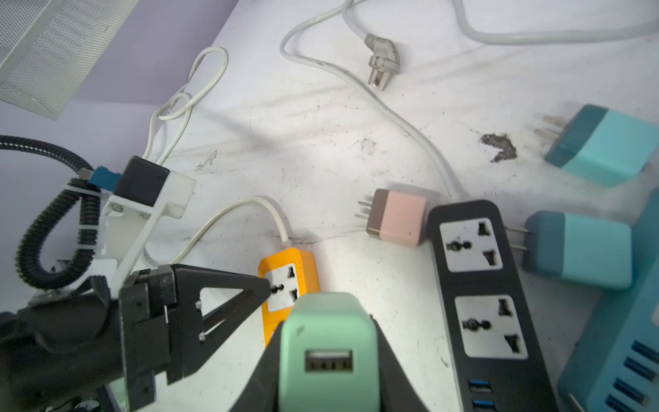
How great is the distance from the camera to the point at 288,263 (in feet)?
0.719

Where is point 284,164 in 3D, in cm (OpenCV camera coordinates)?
(-5.2, -4.2, 29.9)

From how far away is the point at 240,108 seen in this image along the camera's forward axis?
1.214ft

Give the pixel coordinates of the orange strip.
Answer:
[285,258]

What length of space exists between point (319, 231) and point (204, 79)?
38.0cm

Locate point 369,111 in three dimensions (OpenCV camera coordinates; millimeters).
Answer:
(52, -96, 274)

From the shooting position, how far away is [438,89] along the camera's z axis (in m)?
0.249

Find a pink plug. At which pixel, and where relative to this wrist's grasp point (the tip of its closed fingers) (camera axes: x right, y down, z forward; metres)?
(401, 219), offset (0.065, -0.034, 0.102)

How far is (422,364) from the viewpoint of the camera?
7.18 inches

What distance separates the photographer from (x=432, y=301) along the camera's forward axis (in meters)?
0.193

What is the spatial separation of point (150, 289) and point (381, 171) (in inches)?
8.39

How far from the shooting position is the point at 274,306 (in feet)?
0.692

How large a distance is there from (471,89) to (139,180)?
0.303 metres

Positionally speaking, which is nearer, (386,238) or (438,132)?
(386,238)

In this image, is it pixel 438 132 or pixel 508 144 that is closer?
pixel 508 144

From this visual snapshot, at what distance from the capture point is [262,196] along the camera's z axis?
0.297 meters

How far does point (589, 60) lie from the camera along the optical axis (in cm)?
20.3

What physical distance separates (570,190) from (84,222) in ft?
1.184

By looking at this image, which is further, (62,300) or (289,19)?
(289,19)

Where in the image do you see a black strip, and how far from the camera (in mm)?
(478,285), 159 mm
